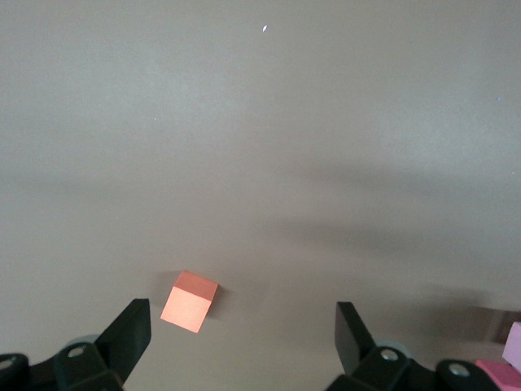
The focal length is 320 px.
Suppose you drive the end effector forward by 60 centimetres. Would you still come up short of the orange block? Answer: nope
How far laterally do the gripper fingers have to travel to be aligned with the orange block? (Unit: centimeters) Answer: left by 9.7 centimetres
